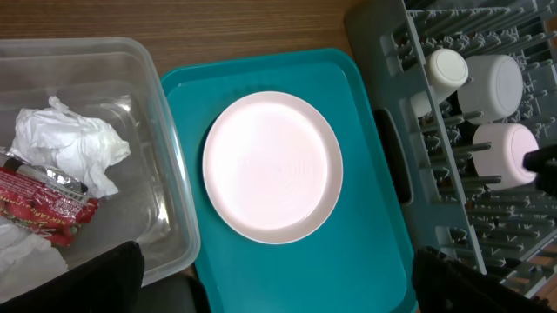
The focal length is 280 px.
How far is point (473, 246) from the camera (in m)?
0.363
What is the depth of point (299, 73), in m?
0.400
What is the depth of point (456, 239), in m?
0.395
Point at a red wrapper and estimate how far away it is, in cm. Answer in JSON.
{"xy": [41, 205], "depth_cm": 22.8}
